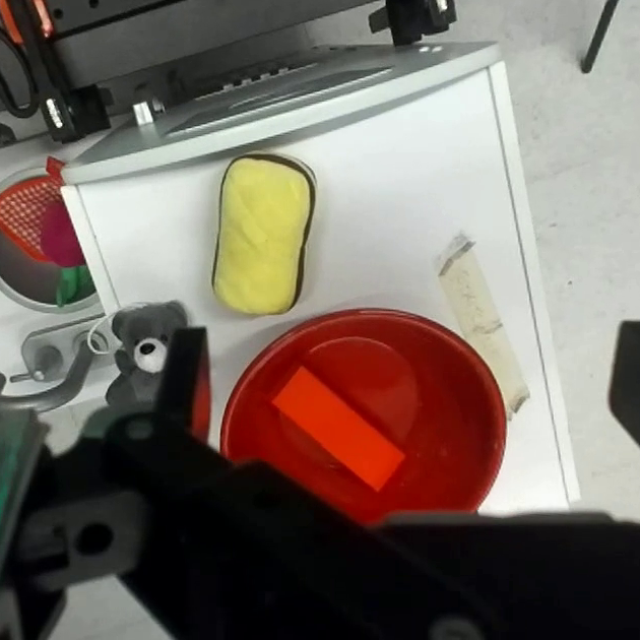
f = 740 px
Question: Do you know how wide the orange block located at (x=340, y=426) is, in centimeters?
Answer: 3.0 centimetres

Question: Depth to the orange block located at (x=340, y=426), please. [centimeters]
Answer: 44.5 centimetres

